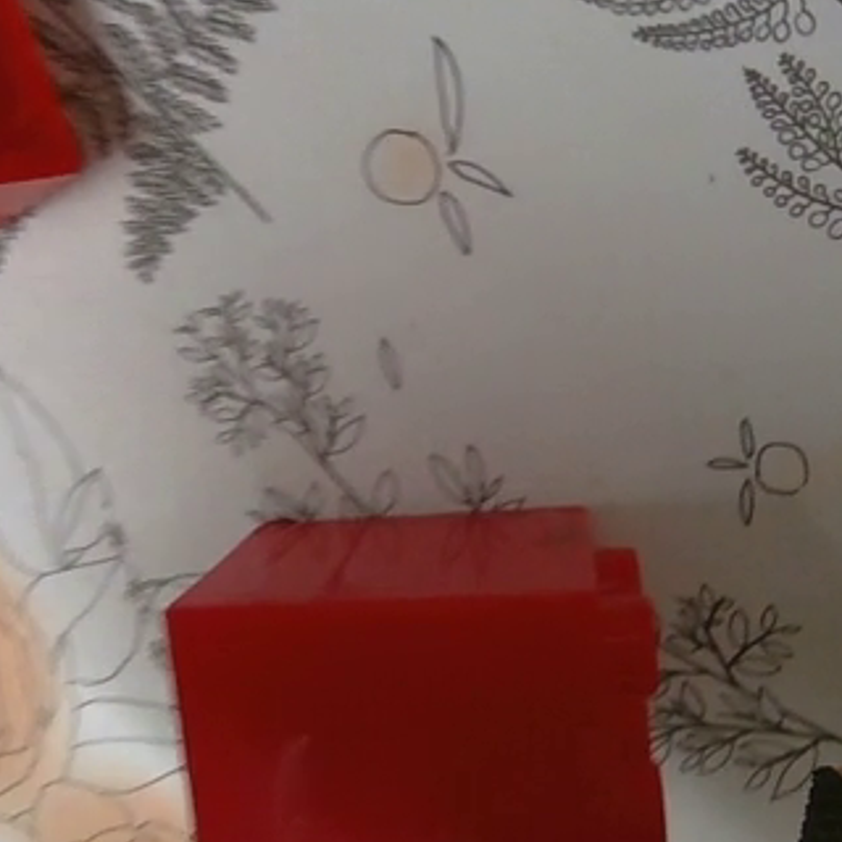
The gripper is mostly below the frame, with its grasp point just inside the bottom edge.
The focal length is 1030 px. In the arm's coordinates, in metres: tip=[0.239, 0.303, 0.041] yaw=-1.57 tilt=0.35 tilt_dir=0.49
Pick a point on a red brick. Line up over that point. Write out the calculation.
Red brick: pixel (414, 711)
Spot straight below the gripper: (386, 824)
Offset right in the picture ≈ 0.003 m
Offset up in the picture ≈ 0.012 m
Picture right, in the arm's axes = (cos(yaw), sin(yaw)) = (cos(-1.57), sin(-1.57)) = (0.001, -1.000)
Picture up, in the arm's axes = (-sin(yaw), cos(yaw)) = (1.000, 0.001)
Move = offset right × picture right + offset up × picture up = 0.003 × (0.001, -1.000) + 0.012 × (1.000, 0.001) = (0.012, -0.003) m
Target = tip + move = (0.239, 0.303) + (0.012, -0.003) = (0.251, 0.300) m
Distance to move = √(0.012² + (-0.003)²) = 0.012 m
Lined up already (within 0.02 m)? 0.012 < 0.02, so yes
